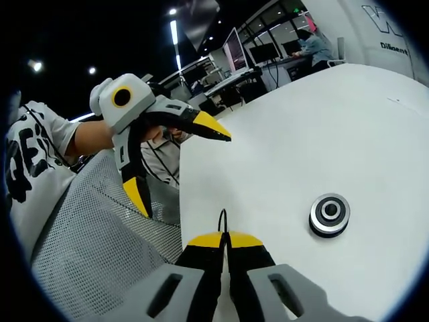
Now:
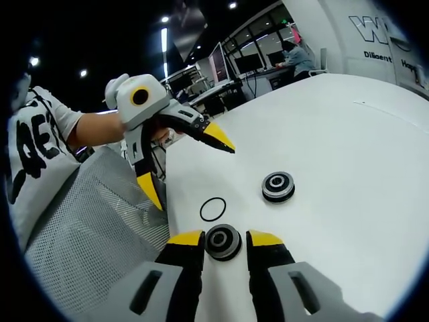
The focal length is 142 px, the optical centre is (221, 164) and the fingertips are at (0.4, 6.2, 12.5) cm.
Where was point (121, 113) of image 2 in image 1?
[106, 117]
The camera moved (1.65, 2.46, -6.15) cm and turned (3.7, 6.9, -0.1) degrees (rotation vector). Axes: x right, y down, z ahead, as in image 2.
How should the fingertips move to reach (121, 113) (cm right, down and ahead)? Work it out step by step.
In image 1: (106, 117)
Lens distortion: large, but it mostly cancels out here
Corrected for the turn = (106, 117) rotated by (-3.7, -6.9, 0.1) degrees = (77, 122)
Shift in x = 77 - 121 = -44 px
Pixels from centre = 77 - 221 = -144 px
Depth = (focal length * move right - pixels from centre * move ahead) / shift = (142 * 1.65 - (-144) * (-6.15)) / (-44) = (234.3 - 885.6) / (-44) = -651.3 / (-44) = 14.8 cm
Right of the camera ~ -13.5 cm
Down from the camera ~ -7.0 cm
Offset = (right, down, depth) - fingertips = (-13.5, -7.0, 14.8) - (0.4, 6.2, 12.5) = (-13.9, -13.2, 2.3) cm
If I closed now, would that point be between the fingertips? no
